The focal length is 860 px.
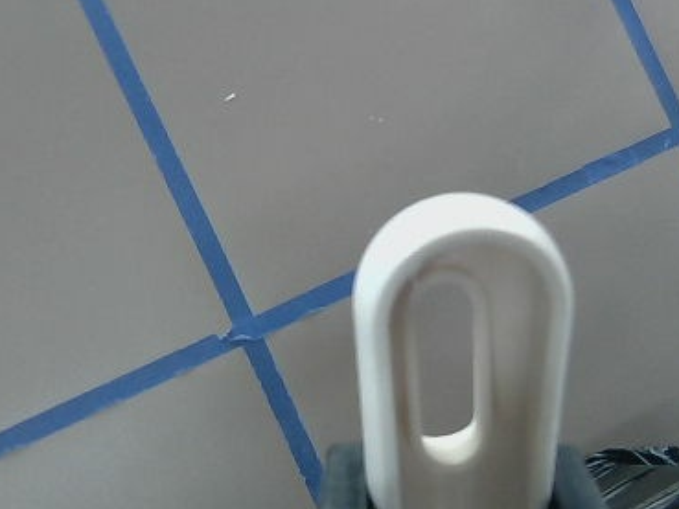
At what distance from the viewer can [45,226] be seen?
37.6 cm

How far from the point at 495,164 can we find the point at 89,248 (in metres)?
0.188

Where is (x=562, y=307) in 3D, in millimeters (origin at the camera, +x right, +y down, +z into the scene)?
(32, 8, 123)

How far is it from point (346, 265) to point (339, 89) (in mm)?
83

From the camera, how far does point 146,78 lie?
1.282ft

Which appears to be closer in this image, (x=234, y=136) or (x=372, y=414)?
(x=372, y=414)

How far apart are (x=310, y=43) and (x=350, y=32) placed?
2.0 cm

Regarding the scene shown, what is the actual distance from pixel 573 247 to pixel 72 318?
0.751 ft

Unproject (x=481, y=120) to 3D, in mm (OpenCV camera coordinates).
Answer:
(68, -64, 410)

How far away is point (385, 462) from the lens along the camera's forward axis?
134 mm

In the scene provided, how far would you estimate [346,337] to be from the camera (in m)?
0.386

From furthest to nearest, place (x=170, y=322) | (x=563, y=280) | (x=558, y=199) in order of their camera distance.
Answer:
(x=558, y=199), (x=170, y=322), (x=563, y=280)

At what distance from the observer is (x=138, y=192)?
1.255 feet

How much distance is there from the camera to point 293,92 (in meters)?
0.399

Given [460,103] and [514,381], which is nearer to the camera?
[514,381]

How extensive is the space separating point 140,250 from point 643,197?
0.239 metres

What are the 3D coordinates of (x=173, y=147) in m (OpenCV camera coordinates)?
(-0.073, -0.047, 0.388)

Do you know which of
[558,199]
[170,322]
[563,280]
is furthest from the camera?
[558,199]

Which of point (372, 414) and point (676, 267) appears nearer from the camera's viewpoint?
point (372, 414)

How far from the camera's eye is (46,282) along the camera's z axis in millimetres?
372

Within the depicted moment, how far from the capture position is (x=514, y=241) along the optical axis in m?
0.118

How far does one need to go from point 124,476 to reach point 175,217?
0.113 metres

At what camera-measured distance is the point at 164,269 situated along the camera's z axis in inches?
14.91
